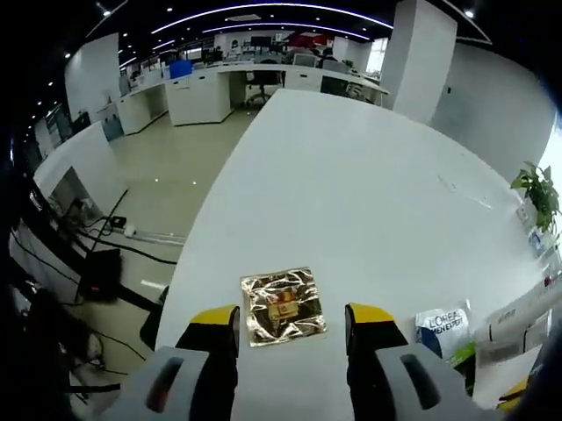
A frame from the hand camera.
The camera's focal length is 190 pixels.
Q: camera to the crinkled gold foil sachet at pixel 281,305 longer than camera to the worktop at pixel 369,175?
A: No
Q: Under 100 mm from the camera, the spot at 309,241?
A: No
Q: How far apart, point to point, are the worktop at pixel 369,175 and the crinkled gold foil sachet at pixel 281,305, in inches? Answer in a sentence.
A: Between the worktop at pixel 369,175 and the crinkled gold foil sachet at pixel 281,305, the distance is 9.2 in.
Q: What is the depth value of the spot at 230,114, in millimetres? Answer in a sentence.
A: From the viewpoint of this photo, the spot at 230,114 is 2213 mm away.
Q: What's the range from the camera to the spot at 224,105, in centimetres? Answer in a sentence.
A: The distance between the lens and the spot at 224,105 is 192.6 cm.
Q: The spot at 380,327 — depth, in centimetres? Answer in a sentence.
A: The range from the camera to the spot at 380,327 is 6.8 cm.
